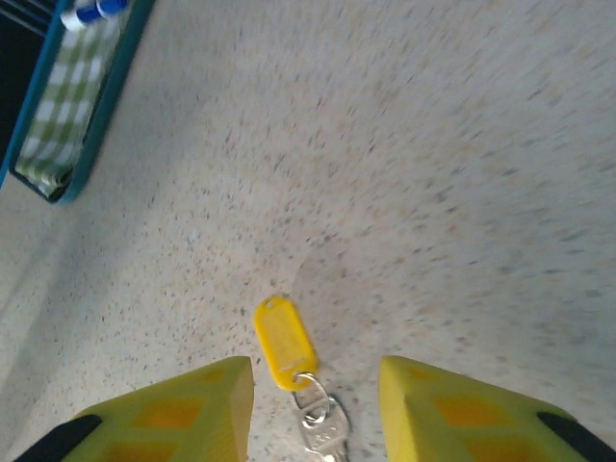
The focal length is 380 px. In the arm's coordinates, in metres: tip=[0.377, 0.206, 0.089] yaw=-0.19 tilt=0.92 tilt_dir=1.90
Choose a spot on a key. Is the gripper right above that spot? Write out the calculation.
Key: pixel (323, 438)
Where the gripper would land: (417, 365)
Gap right in the image ≈ -0.047 m
Gap up in the image ≈ -0.031 m
Image right, in the arm's axes = (cos(yaw), sin(yaw)) = (cos(-0.19), sin(-0.19)) = (0.982, -0.189)
Image up, in the arm's axes = (-sin(yaw), cos(yaw)) = (0.189, 0.982)
Move = gap right × image right + gap up × image up = -0.047 × (0.982, -0.189) + (-0.031) × (0.189, 0.982) = (-0.052, -0.022) m
New position = tip + move = (0.377, 0.206) + (-0.052, -0.022) = (0.325, 0.184) m
Length of the move = √((-0.052)² + (-0.022)²) = 0.056 m
Lined up (within 0.02 m)? 0.056 ≥ 0.02, so no
